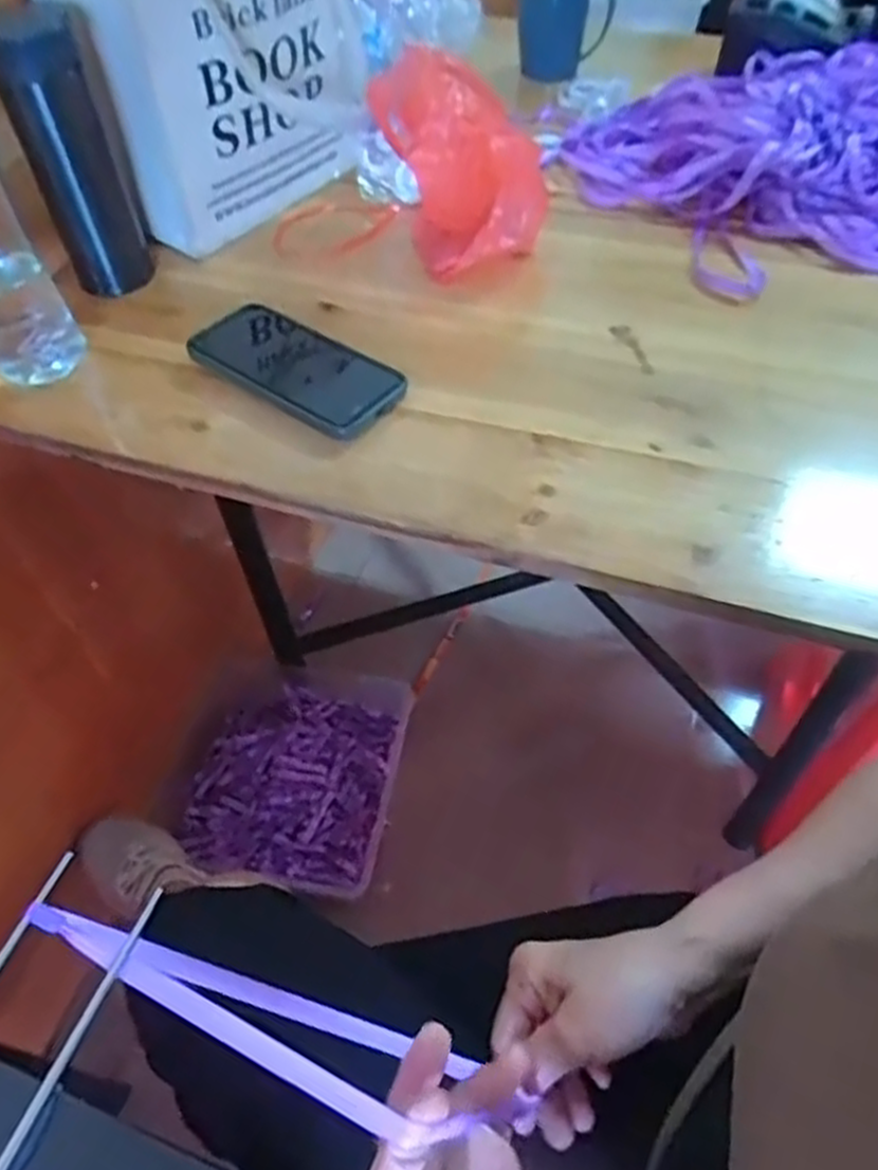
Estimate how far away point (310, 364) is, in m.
0.59
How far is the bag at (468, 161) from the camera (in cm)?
64.3
